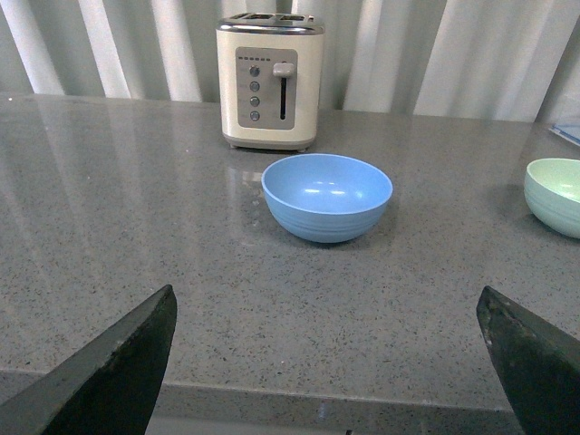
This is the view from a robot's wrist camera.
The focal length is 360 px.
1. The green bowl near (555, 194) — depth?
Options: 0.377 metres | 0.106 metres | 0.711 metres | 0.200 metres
0.377 metres
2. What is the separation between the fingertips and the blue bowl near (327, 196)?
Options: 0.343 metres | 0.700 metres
0.343 metres
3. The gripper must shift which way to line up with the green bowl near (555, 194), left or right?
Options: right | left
right
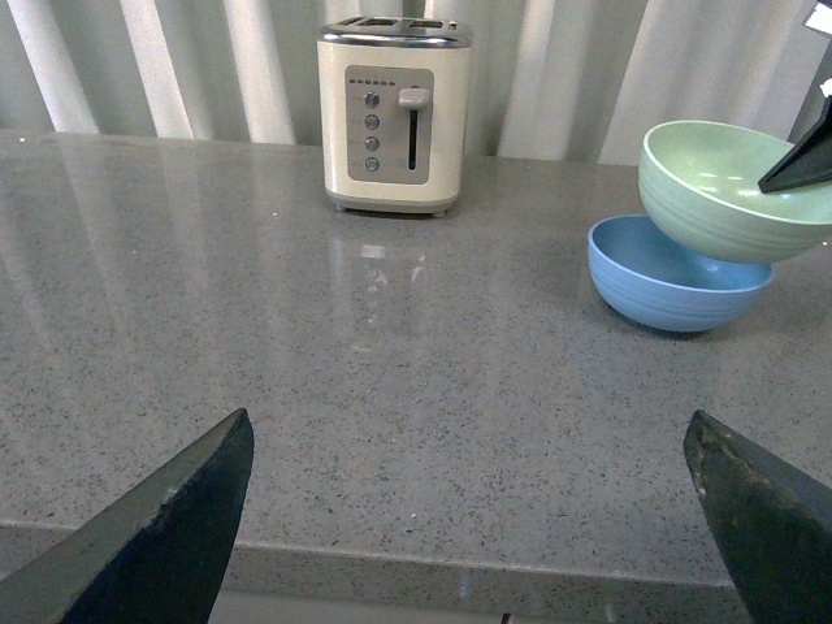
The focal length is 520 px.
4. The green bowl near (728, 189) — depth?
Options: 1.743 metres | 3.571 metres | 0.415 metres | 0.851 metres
0.415 metres
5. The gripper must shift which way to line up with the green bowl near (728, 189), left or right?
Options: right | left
right
